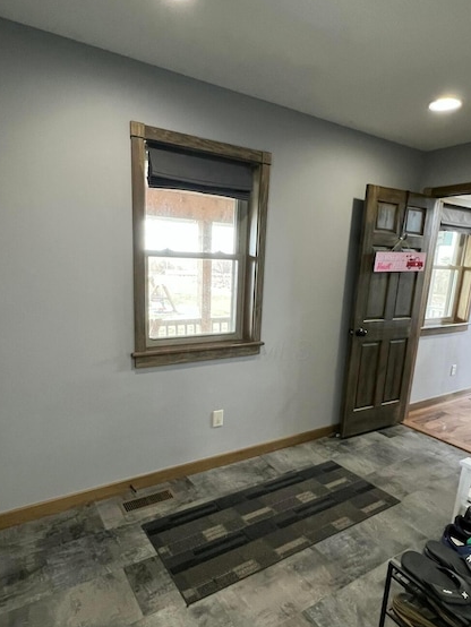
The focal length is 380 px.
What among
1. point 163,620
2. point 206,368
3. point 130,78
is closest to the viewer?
point 163,620

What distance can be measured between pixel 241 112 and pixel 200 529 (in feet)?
8.22

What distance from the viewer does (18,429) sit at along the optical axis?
199cm

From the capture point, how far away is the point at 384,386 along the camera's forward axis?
11.1ft

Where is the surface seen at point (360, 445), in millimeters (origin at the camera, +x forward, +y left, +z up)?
(3117, -1069, -1142)

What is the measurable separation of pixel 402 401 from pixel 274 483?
5.85 ft

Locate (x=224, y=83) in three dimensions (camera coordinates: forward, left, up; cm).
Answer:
(236, 6, 132)

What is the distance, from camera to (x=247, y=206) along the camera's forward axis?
8.80 ft

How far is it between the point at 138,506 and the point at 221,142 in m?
2.27

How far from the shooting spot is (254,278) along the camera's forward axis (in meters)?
2.68

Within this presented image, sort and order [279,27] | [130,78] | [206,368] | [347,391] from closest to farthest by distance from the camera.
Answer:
[279,27] → [130,78] → [206,368] → [347,391]

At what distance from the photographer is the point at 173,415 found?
8.10 ft

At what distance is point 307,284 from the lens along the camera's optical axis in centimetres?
294

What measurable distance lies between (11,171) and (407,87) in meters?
2.15

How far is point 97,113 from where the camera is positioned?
2.06 meters

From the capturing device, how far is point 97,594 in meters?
1.58

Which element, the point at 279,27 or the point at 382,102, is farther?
the point at 382,102

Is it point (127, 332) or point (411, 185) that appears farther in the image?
point (411, 185)

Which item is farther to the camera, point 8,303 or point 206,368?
point 206,368

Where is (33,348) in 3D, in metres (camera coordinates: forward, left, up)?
(1.99, 1.07, -0.20)

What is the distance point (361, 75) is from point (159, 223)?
1378 mm

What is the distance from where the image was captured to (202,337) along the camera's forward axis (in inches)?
104

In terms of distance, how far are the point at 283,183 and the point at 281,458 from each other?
2023mm
